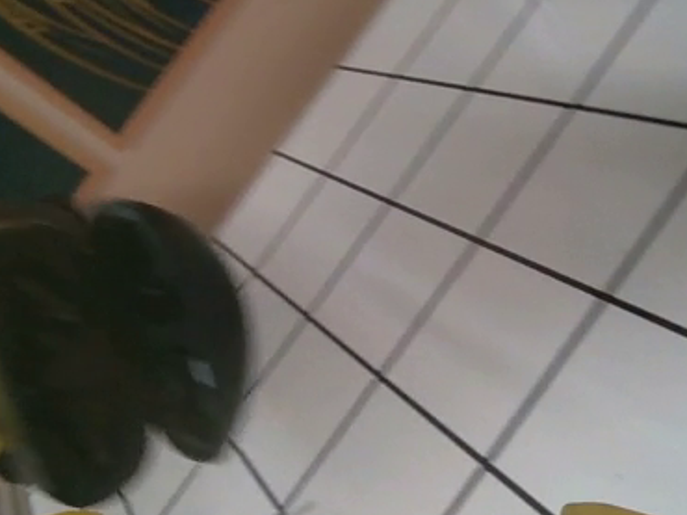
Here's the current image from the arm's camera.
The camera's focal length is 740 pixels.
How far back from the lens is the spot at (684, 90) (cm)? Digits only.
39.8
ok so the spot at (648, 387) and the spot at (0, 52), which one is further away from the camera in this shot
spot at (0, 52)
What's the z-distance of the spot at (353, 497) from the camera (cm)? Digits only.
40.2
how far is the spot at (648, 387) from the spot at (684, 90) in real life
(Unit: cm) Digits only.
17.1
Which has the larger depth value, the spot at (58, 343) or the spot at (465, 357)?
spot at (465, 357)
